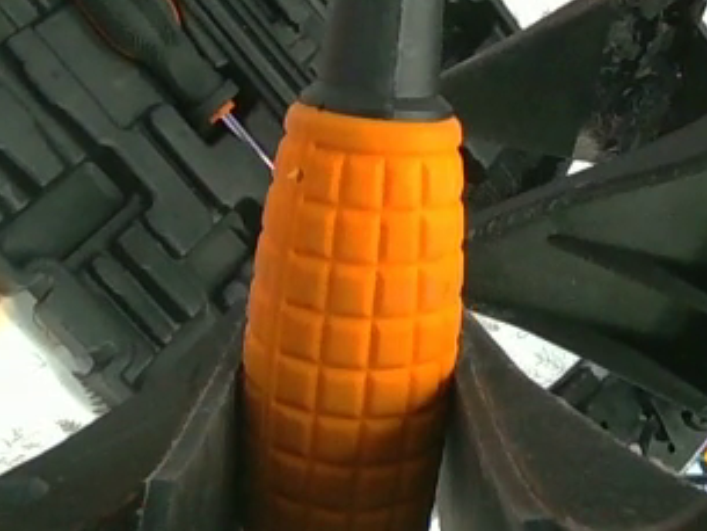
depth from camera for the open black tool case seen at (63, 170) Looks like 34.8cm.
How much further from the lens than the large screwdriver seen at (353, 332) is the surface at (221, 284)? 28.1cm behind.
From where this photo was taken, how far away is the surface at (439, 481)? Close to 12.5cm.
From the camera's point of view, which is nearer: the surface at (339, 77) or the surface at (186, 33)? The surface at (339, 77), I think.
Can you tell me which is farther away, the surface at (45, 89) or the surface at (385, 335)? The surface at (45, 89) is farther.
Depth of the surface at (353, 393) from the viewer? The camera is 10.2cm from the surface at (353, 393).
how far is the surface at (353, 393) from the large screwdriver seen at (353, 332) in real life roughly 0.7cm
